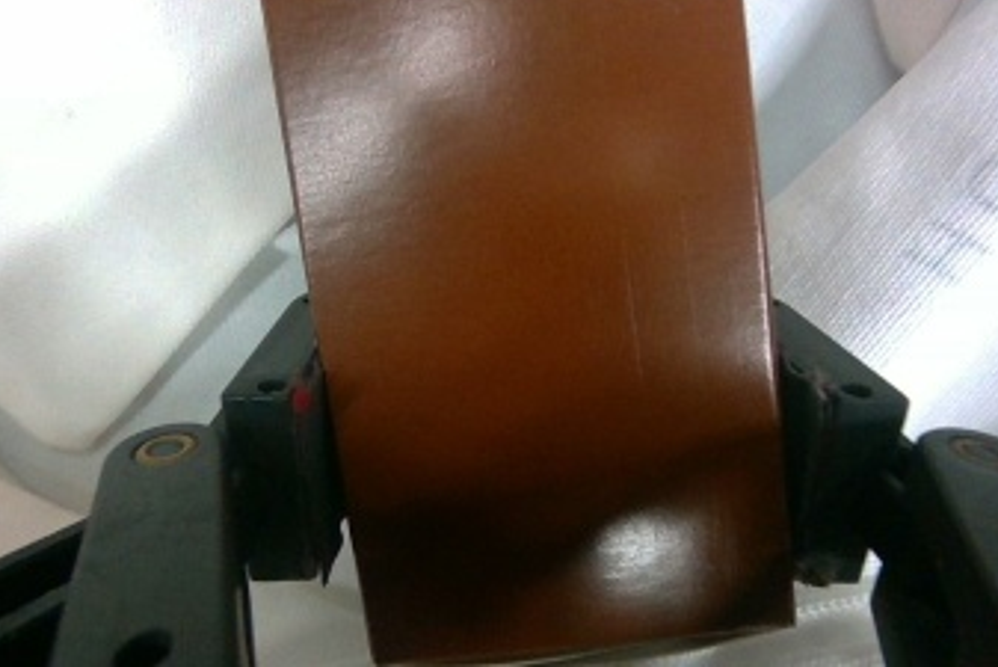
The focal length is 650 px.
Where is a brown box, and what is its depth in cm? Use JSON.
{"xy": [528, 280], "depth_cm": 7.5}
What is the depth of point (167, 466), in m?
0.066
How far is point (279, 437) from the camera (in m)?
0.072
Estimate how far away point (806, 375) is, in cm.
7.5
